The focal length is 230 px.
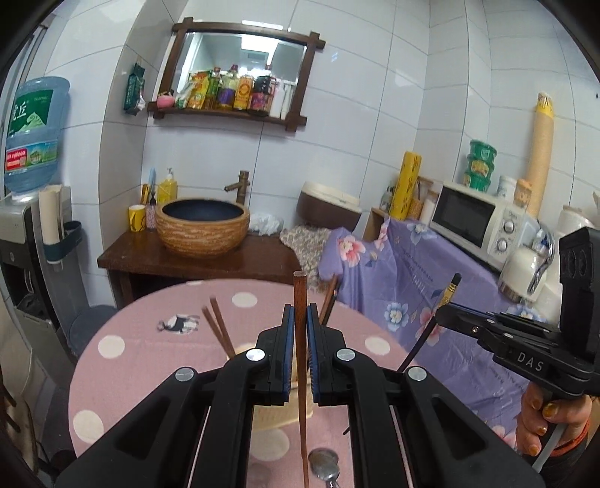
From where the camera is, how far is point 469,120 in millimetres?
760

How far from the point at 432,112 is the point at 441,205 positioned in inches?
23.87

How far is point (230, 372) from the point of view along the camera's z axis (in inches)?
2.55

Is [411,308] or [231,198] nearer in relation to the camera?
[411,308]

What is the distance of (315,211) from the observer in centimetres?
98.1

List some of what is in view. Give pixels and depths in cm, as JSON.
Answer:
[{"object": "brown wooden chopstick", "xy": [300, 296], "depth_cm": 12.0}, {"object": "microwave", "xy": [475, 221], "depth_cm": 71.0}]

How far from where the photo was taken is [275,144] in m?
1.016

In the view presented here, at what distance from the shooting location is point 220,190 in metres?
1.046

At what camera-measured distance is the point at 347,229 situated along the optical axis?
1.033 m

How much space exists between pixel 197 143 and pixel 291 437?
113.1 centimetres

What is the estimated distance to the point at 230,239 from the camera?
77.3 cm

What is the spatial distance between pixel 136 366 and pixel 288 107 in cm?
109.8

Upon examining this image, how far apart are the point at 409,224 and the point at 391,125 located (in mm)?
597

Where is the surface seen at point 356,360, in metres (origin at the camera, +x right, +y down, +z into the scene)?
(0.019, 0.038, 0.072)

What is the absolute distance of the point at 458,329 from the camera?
5.43 inches

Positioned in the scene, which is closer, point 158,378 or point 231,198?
point 158,378

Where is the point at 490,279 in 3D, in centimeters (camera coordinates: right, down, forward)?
(63.0, 9.0, 56.7)

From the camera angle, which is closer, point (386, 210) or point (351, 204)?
point (351, 204)
